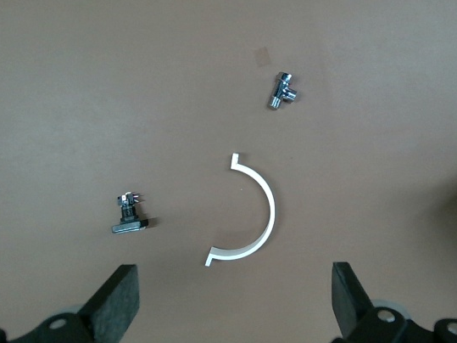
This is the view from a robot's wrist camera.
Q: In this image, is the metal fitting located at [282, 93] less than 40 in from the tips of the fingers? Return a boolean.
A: true
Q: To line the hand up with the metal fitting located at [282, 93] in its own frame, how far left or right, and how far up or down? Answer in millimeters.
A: 50 to the right / 115 up
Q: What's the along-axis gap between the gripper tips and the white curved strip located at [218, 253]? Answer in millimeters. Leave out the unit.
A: 382
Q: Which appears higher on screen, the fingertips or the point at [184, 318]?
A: the fingertips
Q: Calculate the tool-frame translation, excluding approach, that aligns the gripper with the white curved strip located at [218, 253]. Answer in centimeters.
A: 5.8 to the left / 15.4 down
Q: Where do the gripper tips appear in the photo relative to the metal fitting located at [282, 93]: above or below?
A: below
